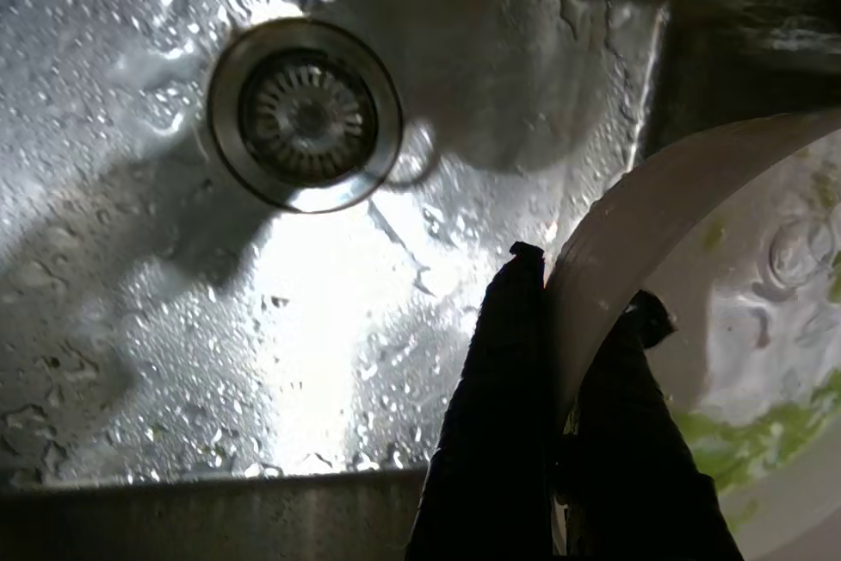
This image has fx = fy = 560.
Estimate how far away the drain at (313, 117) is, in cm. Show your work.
True size ≈ 12.1 cm
Edge pixels: (209, 91), (399, 139)
Size in pixels = √((399 - 209)² + (139 - 91)²) = 196 px
Distance from the camera = focal length × true size / size in pixels = 560 × 12.1 / 196 = 34.6 cm
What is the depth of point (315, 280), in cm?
40.8
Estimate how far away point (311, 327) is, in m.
0.42
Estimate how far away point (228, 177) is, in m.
0.37
